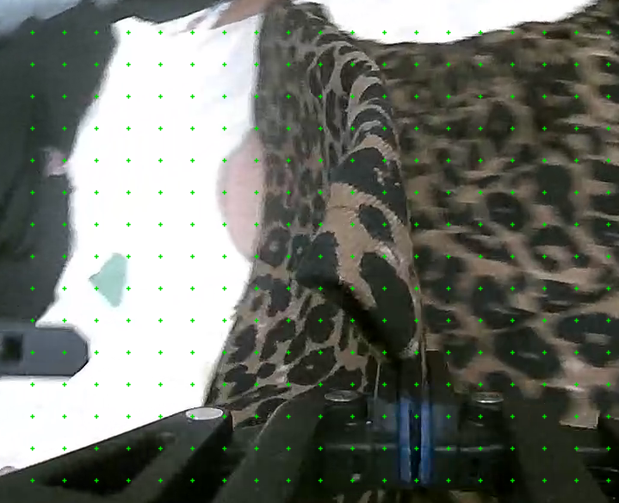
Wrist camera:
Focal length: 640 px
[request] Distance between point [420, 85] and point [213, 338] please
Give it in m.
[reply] 0.20m
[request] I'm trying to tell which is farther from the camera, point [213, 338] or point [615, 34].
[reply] point [213, 338]
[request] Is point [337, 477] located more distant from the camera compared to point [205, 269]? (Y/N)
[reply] N
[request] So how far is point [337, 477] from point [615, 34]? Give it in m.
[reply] 0.31m
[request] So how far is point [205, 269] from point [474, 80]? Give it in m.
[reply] 0.21m
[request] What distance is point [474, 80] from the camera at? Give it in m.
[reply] 0.34m
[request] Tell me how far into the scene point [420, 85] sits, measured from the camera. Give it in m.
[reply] 0.37m
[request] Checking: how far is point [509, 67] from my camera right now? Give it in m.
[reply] 0.33m
